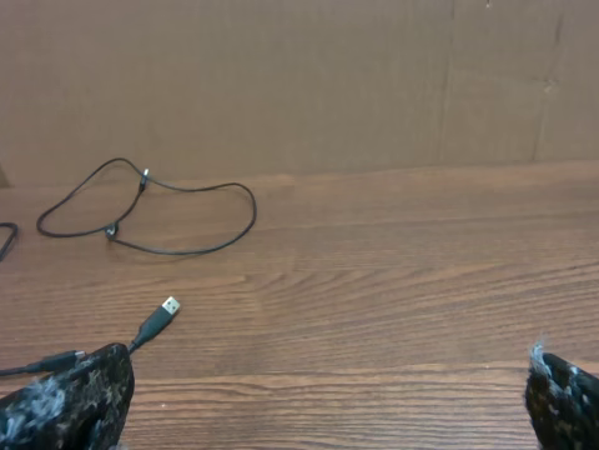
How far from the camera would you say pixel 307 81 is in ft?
1.836

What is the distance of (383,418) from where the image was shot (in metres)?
0.260

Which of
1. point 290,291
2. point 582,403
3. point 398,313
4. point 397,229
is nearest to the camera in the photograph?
point 582,403

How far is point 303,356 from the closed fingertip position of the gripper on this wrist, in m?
0.227

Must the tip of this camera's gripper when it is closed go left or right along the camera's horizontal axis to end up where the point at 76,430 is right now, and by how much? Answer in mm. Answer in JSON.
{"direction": "left", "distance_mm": 50}

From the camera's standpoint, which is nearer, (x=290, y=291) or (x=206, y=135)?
(x=290, y=291)

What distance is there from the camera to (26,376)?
32.8 centimetres

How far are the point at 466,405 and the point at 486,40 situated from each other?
1.534 ft

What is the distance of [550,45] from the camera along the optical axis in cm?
51.3

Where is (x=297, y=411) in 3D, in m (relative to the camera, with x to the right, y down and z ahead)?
(-0.001, 0.125, 0.272)

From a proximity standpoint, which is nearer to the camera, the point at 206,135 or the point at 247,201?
the point at 247,201

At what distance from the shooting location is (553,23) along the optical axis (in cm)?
50.0

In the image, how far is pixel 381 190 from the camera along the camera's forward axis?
21.57 inches

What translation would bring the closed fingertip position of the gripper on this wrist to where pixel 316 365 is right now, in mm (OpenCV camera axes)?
(5, 71, 208)

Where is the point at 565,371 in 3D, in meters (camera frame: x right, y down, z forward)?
(0.054, 0.030, 0.077)

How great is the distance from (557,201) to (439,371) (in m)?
0.320

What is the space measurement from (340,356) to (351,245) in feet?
0.508

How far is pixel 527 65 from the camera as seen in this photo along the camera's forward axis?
0.527m

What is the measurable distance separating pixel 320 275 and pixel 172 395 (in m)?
0.167

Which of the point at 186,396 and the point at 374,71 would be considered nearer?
the point at 186,396

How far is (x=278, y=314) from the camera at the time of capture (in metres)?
0.358

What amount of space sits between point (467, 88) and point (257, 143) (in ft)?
1.016

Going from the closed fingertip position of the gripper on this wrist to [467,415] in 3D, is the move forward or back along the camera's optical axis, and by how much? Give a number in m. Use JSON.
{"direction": "forward", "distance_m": 0.158}

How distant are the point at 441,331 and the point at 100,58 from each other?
54.8 centimetres

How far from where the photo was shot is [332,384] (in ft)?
0.942

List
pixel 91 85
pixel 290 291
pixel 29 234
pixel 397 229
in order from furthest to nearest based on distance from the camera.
pixel 91 85 > pixel 29 234 > pixel 397 229 > pixel 290 291

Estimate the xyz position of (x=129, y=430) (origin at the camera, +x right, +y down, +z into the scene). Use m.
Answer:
(-0.112, 0.135, 0.276)
